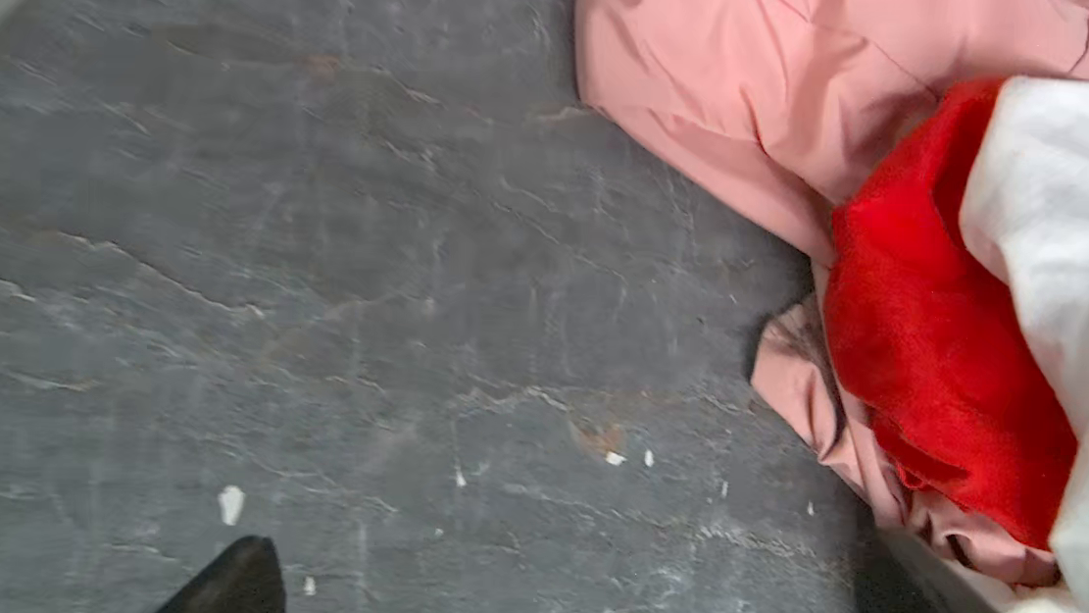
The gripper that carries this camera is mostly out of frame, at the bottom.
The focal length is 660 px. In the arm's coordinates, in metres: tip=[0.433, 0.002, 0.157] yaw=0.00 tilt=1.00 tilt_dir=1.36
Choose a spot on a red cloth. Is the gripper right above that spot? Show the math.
Red cloth: at (938, 321)
Going straight down, the gripper lands at: (426, 593)
Error right in the picture ≈ 0.168 m
Error up in the picture ≈ 0.081 m
Picture right, in the arm's axes = (cos(yaw), sin(yaw)) = (cos(0.00), sin(0.00)) = (1.000, 0.000)
Picture up, in the arm's axes = (-sin(yaw), cos(yaw)) = (0.000, 1.000)
Move = error right × picture right + error up × picture up = 0.168 × (1.000, 0.000) + 0.081 × (0.000, 1.000) = (0.168, 0.081) m
Goal = tip + move = (0.433, 0.002) + (0.168, 0.081) = (0.601, 0.083) m
Distance to move = √(0.168² + 0.081²) = 0.187 m
Lined up (within 0.02 m)? 0.187 ≥ 0.02, so no
